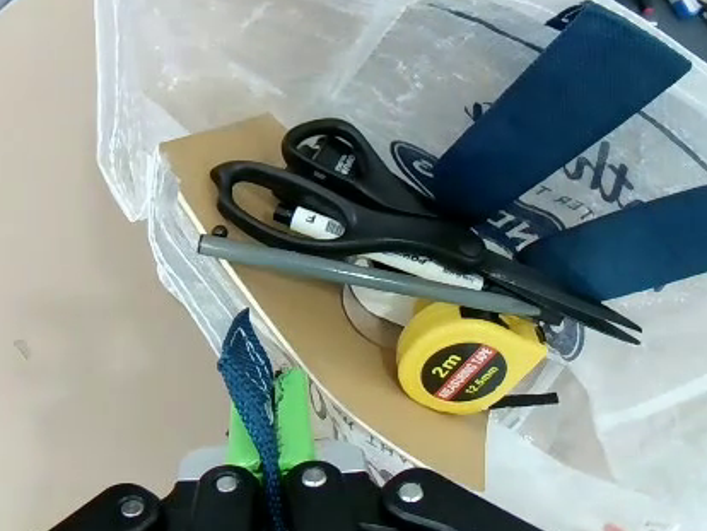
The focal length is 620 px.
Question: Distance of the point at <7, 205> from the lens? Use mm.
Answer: 330 mm

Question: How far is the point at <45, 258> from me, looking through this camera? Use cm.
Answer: 33.4 cm

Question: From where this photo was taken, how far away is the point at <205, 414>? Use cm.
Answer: 35.0 cm

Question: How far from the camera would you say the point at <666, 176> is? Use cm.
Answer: 19.5 cm

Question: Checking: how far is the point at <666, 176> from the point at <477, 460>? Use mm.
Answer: 146 mm

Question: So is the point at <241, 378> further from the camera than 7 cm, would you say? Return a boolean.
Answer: True

